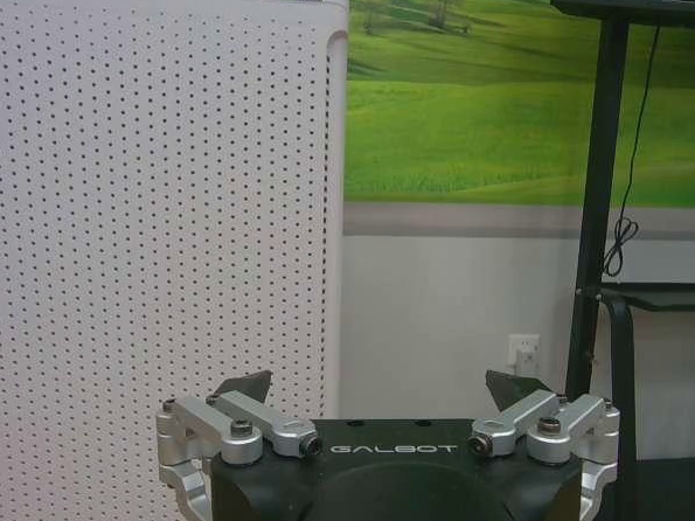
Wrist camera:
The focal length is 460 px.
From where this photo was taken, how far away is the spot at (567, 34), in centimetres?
113.3 centimetres.

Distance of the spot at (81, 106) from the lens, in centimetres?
58.9 centimetres.

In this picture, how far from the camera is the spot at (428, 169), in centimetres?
115.5 centimetres.

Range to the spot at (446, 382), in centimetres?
122.8 centimetres.

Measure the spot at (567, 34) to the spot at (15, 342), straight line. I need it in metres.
1.295 metres.

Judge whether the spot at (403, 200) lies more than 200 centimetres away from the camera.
No.

